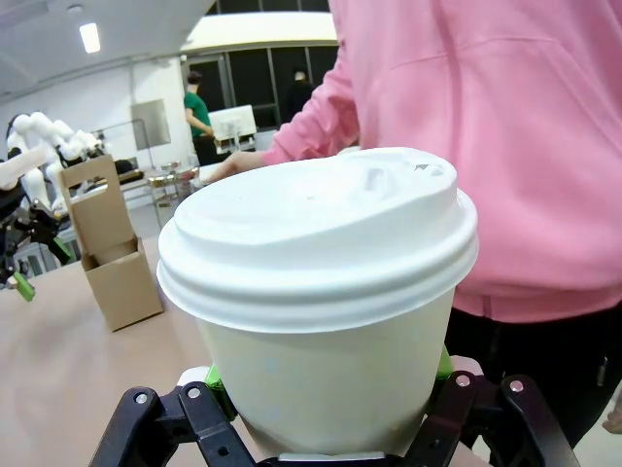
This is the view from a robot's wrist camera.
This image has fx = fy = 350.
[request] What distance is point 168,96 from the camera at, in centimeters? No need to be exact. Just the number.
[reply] 539
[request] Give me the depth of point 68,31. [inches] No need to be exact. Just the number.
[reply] 110
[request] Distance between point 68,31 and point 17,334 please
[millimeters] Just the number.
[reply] 4129
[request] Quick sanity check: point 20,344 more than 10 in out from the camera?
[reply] Yes.
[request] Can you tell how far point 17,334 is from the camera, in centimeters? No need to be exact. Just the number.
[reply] 43
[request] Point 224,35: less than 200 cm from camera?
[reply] No.
